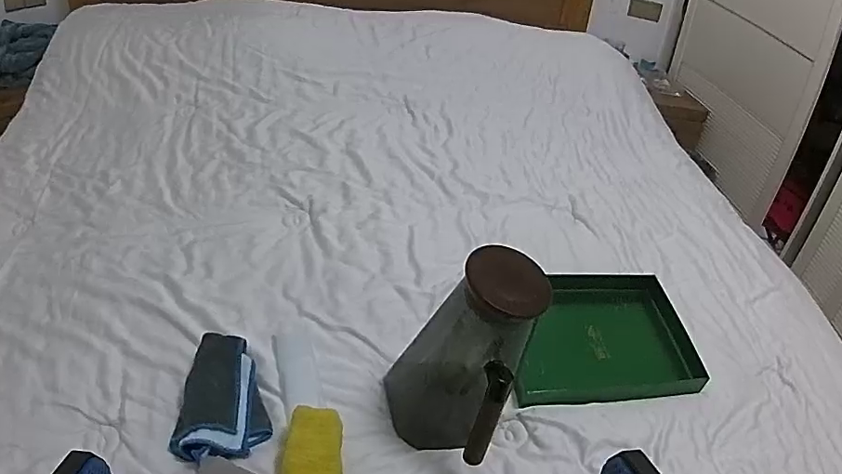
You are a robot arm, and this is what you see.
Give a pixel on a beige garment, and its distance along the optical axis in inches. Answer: I don't see any beige garment in this image.
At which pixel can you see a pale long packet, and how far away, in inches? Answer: x=299, y=366, 27 in
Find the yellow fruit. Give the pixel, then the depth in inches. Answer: This image doesn't seem to have a yellow fruit in it.
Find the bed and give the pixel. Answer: x=348, y=151
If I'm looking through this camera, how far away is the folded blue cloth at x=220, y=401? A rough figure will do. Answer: Looking through the camera, the folded blue cloth at x=220, y=401 is about 23 in away.
